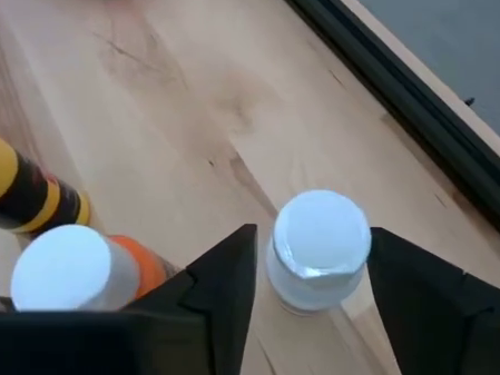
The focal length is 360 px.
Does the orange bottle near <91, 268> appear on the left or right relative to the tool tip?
left

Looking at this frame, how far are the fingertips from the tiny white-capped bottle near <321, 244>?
approx. 1.1 centimetres

